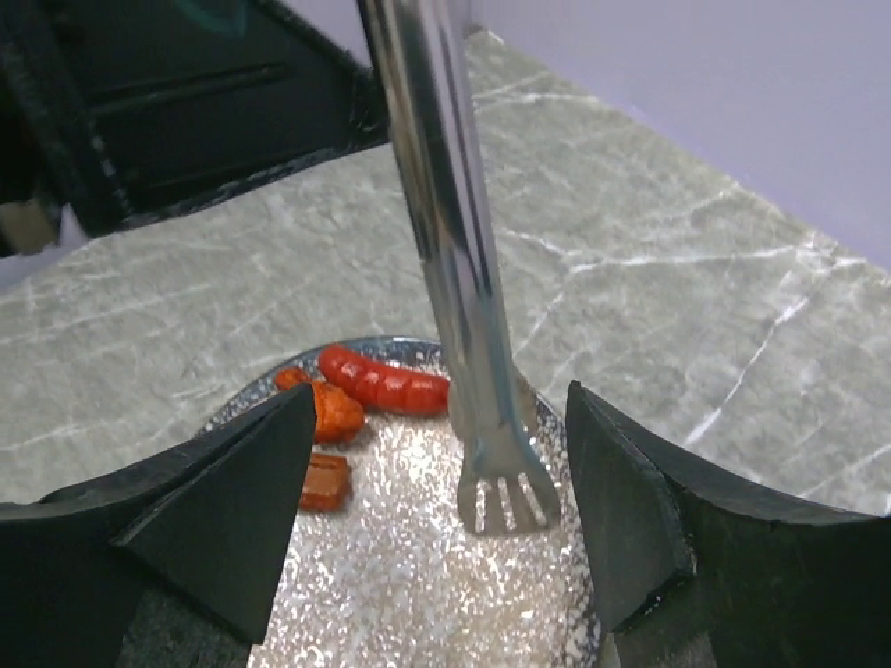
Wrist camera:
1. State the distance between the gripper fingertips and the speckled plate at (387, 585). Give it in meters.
The fingertips are 0.20 m from the speckled plate at (387, 585).
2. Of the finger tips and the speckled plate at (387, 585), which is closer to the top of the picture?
The finger tips are closer to the top edge than the speckled plate at (387, 585).
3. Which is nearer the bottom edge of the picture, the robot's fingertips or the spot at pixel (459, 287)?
The robot's fingertips are nearer the bottom of the picture than the spot at pixel (459, 287).
